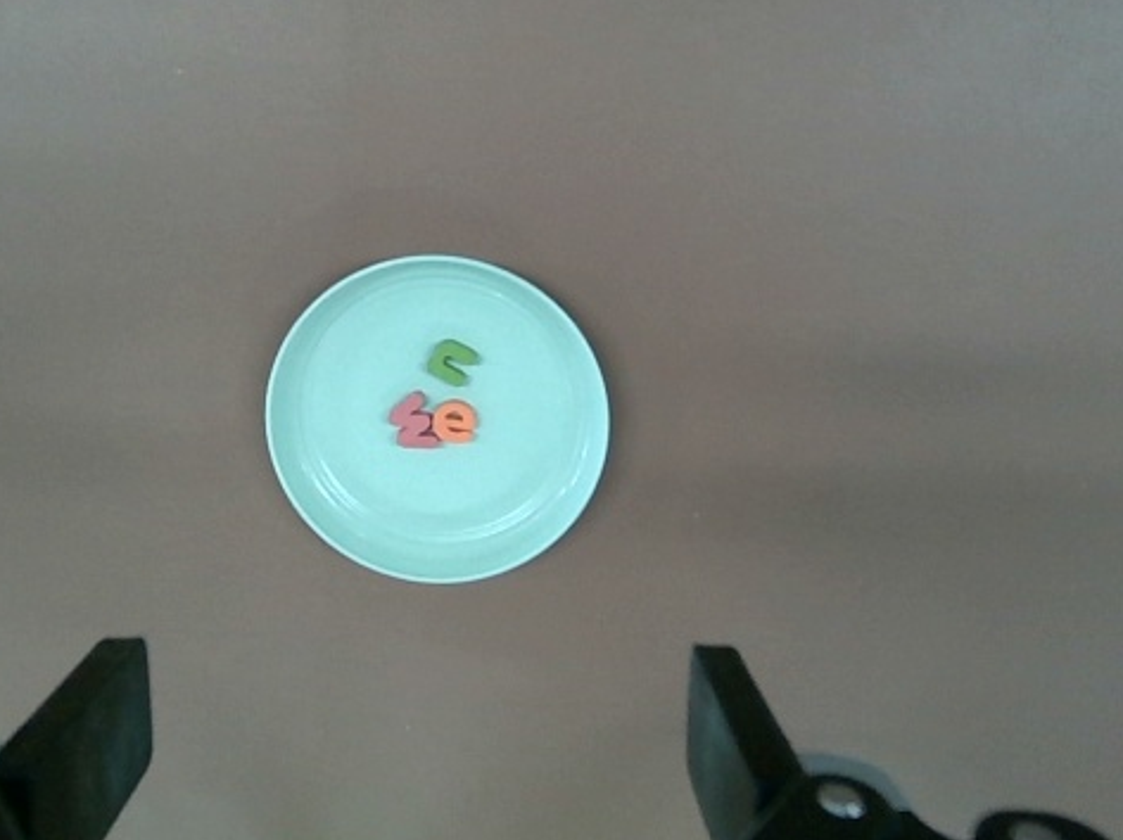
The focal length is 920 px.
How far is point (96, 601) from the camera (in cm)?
59.4
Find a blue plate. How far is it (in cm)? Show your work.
Pixel: (459, 511)
Edge pixels: (267, 420), (608, 420)
Span in the image = 608 - 267 = 341 px
Physical span: about 19.9 cm
Distance = focal length * physical span / span in the image = 920 * 19.9 / 341 = 53.7 cm
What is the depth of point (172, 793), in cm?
62.4
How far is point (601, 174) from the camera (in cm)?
51.9
